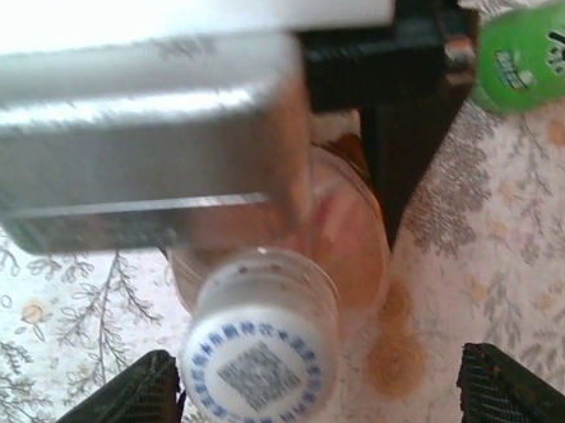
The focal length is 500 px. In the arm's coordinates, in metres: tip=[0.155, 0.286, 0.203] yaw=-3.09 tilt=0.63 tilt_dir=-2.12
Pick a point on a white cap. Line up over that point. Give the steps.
White cap: pixel (259, 352)
Spot straight below the gripper: (320, 370)
Error right in the picture ~ -0.014 m
Error up in the picture ~ 0.007 m
Picture right, in the arm's axes = (cos(yaw), sin(yaw)) = (cos(-3.09), sin(-3.09)) = (-0.999, -0.052)
Picture up, in the arm's axes = (-sin(yaw), cos(yaw)) = (0.052, -0.999)
Move = error right * picture right + error up * picture up = -0.014 * (-0.999, -0.052) + 0.007 * (0.052, -0.999) = (0.014, -0.006) m
Goal = tip + move = (0.155, 0.286) + (0.014, -0.006) = (0.169, 0.280) m
Length of the move = sqrt(0.014**2 + (-0.006)**2) = 0.015 m
Lined up already (within 0.02 m)? 0.015 < 0.02, so yes
